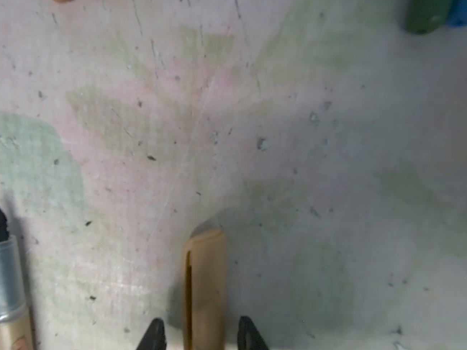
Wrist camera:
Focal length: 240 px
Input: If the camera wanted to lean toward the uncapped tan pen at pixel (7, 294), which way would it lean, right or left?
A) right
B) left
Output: B
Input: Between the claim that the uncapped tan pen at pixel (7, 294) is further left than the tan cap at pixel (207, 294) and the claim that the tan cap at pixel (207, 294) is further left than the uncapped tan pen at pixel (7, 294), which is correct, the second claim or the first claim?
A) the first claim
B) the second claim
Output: A
